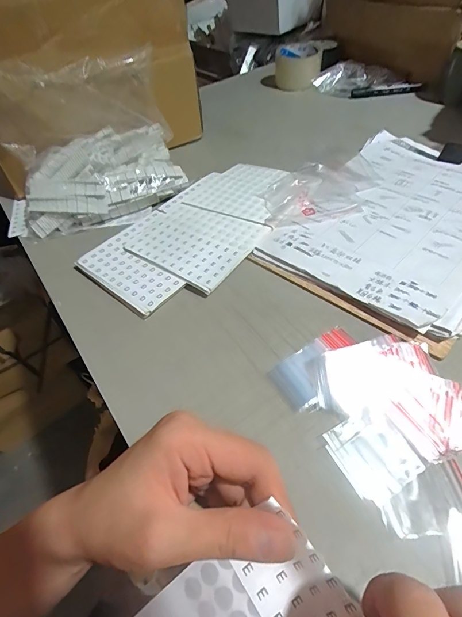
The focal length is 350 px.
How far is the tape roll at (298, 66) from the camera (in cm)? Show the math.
Edge pixels: (298, 43), (298, 90)
Real span ~ 9.3 cm
Apparent span = 90 - 43 = 47 px
Depth = focal length * real span / apparent span = 350 * 9.3 / 47 = 69.3 cm
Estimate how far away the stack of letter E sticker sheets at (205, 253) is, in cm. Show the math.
Edge pixels: (125, 249), (269, 229)
Real span ~ 16.2 cm
Apparent span = sqrt((269 - 125)**2 + (249 - 229)**2) = 145 px
Depth = focal length * real span / apparent span = 350 * 16.2 / 145 = 39.1 cm
